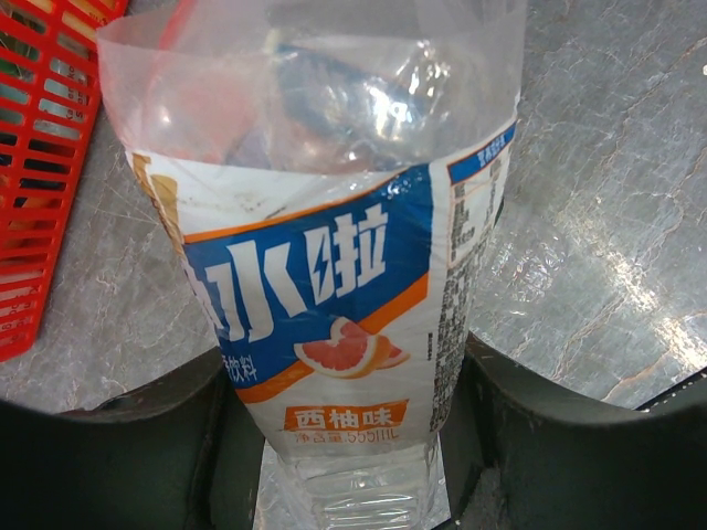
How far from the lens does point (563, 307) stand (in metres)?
0.287

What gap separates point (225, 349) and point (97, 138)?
36.4 cm

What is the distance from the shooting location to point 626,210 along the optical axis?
10.86 inches

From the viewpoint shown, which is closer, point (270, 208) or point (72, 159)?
point (270, 208)

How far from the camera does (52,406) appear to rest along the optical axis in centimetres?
38.5

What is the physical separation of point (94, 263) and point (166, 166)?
0.362m

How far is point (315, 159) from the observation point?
0.061 m

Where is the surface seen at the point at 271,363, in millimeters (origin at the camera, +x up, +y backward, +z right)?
(-18, -78, -16)

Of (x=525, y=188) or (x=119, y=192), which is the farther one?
(x=119, y=192)

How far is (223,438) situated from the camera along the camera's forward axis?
0.088 m

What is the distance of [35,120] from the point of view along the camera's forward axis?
0.300 meters

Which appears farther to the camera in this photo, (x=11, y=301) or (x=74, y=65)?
(x=11, y=301)

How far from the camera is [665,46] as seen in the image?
0.267m

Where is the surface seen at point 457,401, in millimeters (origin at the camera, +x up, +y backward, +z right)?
(-34, -108, 24)

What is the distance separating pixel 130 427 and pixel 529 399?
65 millimetres

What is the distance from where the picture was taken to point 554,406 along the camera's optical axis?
0.073 m
